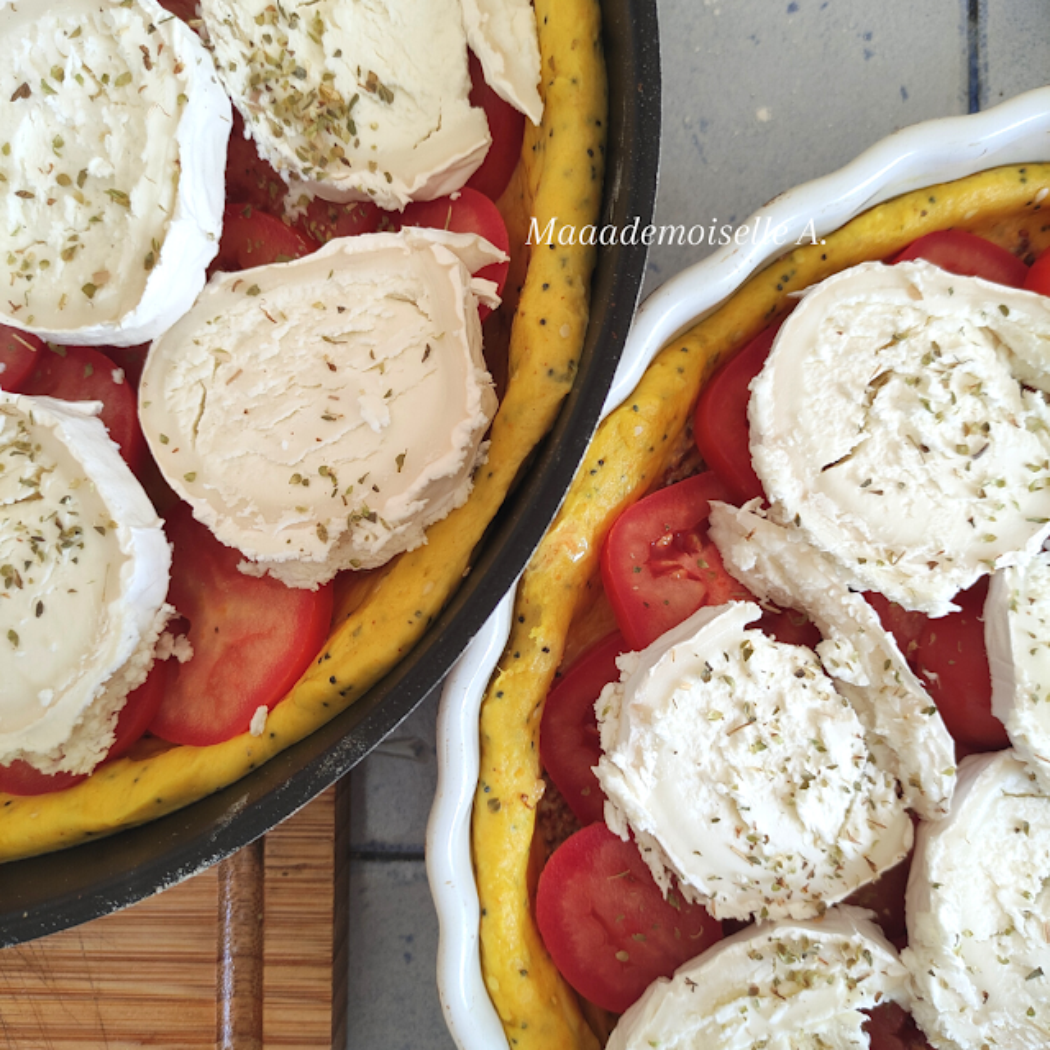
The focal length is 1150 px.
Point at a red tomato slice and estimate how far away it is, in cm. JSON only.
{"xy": [232, 637], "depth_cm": 21.3}
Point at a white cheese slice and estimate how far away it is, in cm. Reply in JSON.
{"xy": [327, 402], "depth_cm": 20.7}
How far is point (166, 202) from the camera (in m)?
0.20
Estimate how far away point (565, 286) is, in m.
0.20
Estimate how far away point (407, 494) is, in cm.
20.0
